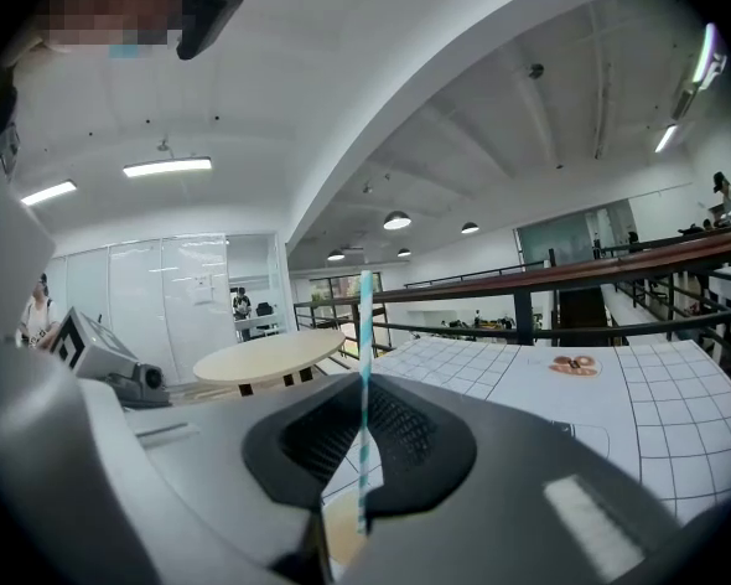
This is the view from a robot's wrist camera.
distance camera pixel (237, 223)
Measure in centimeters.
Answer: About 283.2 centimeters from the camera.
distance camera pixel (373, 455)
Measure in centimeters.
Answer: About 26.0 centimeters from the camera.
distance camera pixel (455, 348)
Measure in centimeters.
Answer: About 63.1 centimeters from the camera.
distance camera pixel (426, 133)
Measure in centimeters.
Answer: About 267.1 centimeters from the camera.
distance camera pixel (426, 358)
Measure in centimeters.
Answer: About 60.7 centimeters from the camera.
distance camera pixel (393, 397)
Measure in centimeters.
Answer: About 7.9 centimeters from the camera.
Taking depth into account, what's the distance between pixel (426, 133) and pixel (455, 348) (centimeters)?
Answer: About 379.2 centimeters.
